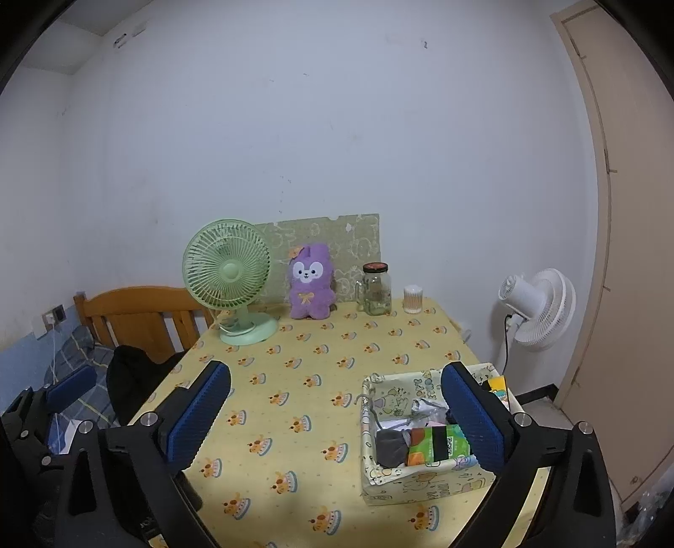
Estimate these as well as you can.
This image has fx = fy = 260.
> Work out how far pixel (302, 88) is from the camera's viewpoint.
(a) 15 in
(b) 25 in
(b)
> quick check: pixel (383, 112) or pixel (231, 461) closer to cam?
(a) pixel (383, 112)
(b) pixel (231, 461)
(b)
> If I drew a straight line from pixel (365, 242) to pixel (191, 121), how long would it be?
(a) 13 in
(b) 30 in
(b)
> Between pixel (417, 363) and pixel (225, 335), what's closest to the camera?
(a) pixel (417, 363)
(b) pixel (225, 335)
(a)
